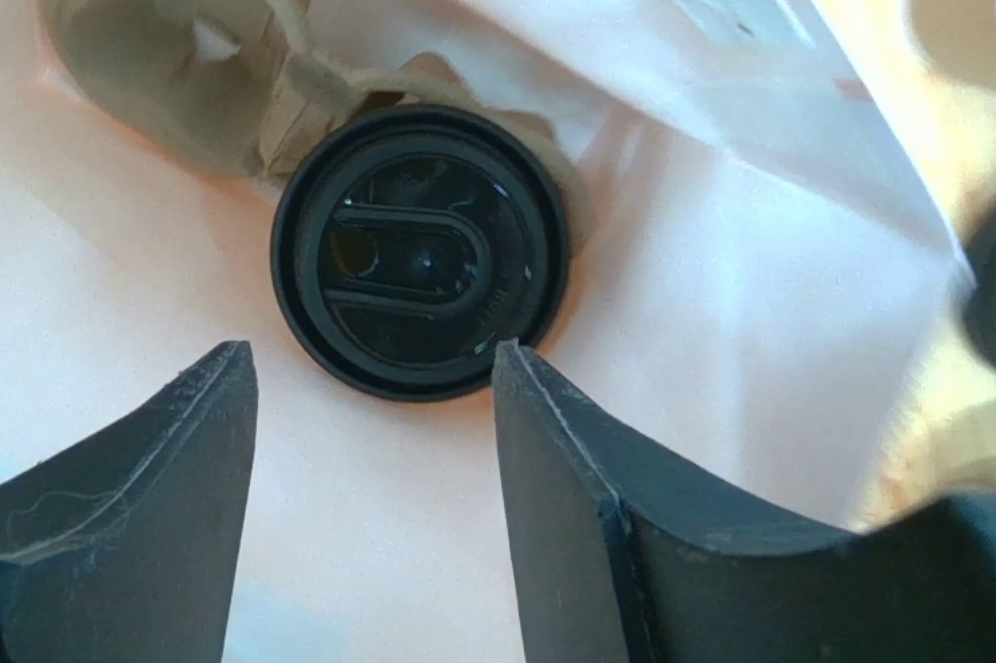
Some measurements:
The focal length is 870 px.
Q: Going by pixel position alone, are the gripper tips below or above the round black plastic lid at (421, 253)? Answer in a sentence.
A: In the frame, the gripper tips are below the round black plastic lid at (421, 253).
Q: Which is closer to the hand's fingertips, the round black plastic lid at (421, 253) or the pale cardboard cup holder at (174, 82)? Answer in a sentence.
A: It would be the round black plastic lid.
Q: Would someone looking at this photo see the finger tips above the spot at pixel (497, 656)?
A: Yes.
